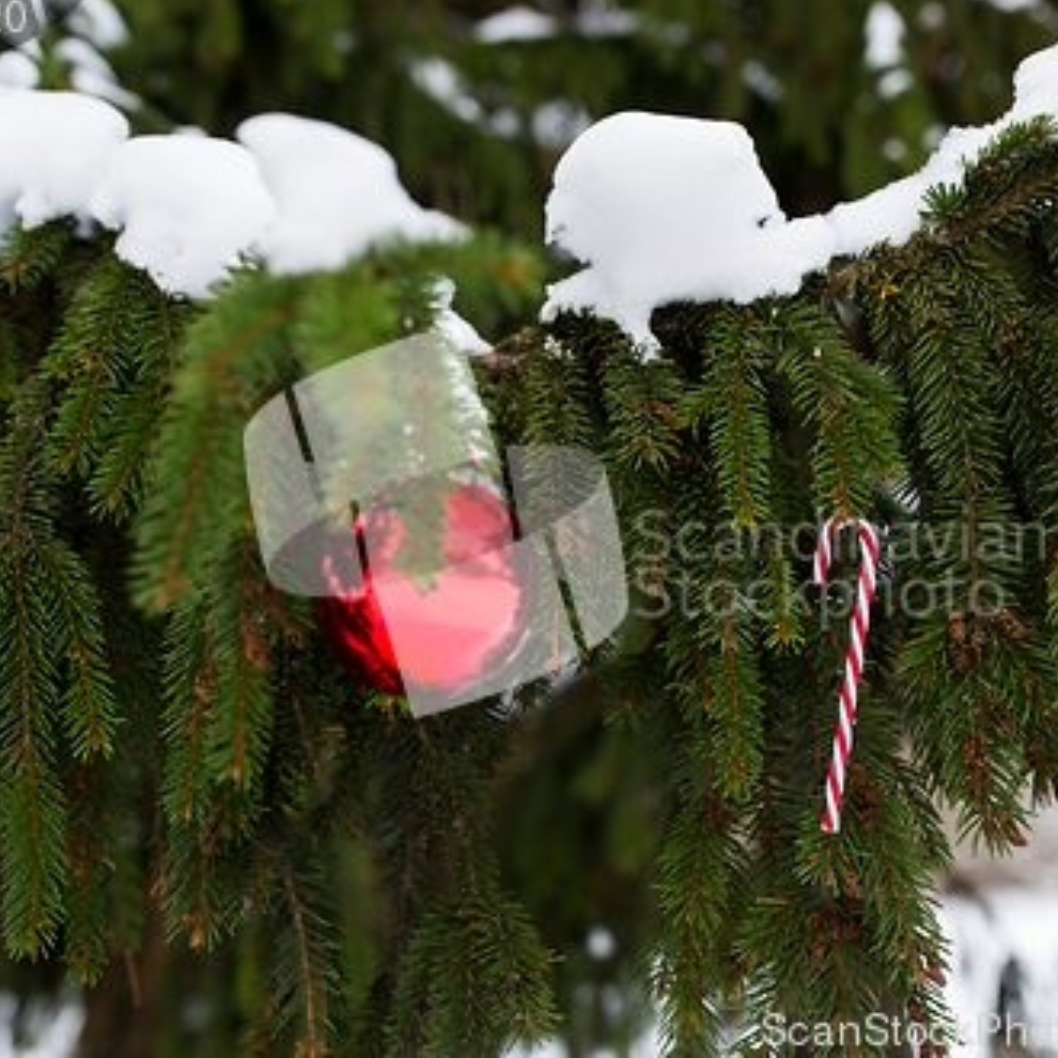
(1) How much distance lies between the red and white striped candy cane seen at (851, 655) and the red christmas ball ornament seen at (418, 607), point to point?
Solution: 0.175 meters
(2) closer one? the surface at (84, 646) / the surface at (261, 472)
Solution: the surface at (261, 472)
(3) Depth reading at the red christmas ball ornament?
Solution: 0.401 meters
